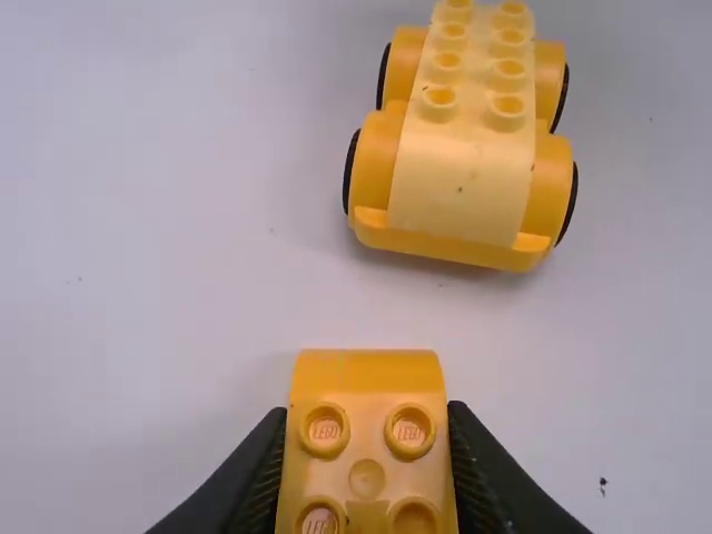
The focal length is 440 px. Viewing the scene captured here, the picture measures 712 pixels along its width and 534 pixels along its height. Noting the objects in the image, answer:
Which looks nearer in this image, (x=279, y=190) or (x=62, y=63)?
(x=279, y=190)

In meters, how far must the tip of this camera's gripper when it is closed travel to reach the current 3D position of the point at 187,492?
0.042

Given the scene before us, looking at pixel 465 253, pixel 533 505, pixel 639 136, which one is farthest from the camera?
pixel 639 136

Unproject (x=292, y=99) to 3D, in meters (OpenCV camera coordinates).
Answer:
(-0.030, -0.069, 0.174)

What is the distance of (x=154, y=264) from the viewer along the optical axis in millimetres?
129

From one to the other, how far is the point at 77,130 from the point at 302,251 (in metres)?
0.107

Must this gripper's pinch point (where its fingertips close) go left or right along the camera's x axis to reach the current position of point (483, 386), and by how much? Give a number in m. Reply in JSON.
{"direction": "right", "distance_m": 0.029}

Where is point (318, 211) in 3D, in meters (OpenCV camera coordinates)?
(-0.015, -0.019, 0.140)

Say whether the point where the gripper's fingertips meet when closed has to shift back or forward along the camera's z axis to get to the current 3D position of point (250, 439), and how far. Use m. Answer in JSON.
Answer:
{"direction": "back", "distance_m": 0.020}

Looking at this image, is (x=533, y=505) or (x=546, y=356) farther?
(x=546, y=356)

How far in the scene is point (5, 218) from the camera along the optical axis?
13.9cm

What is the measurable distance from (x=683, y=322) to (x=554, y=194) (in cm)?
5.5

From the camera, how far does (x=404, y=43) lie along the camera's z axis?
0.138m

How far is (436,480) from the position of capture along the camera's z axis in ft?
0.258

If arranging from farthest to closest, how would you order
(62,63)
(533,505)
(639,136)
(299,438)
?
(62,63) → (639,136) → (299,438) → (533,505)

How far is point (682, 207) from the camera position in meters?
0.142

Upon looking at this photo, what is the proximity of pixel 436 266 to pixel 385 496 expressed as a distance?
6.9 cm

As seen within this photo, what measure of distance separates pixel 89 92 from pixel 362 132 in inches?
5.26

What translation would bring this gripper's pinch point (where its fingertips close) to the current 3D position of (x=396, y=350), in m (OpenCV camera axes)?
(0.007, -0.016, 0.007)

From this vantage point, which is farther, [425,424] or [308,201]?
[308,201]

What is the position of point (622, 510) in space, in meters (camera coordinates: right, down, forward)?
(0.056, 0.052, 0.093)

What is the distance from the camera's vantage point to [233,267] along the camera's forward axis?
5.05 inches

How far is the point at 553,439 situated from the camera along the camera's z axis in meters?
0.101

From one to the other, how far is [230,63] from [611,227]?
165 millimetres

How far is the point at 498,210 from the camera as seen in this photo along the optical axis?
0.102 m

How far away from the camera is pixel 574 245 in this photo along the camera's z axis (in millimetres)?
133

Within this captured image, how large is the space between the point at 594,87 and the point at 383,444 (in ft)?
0.567
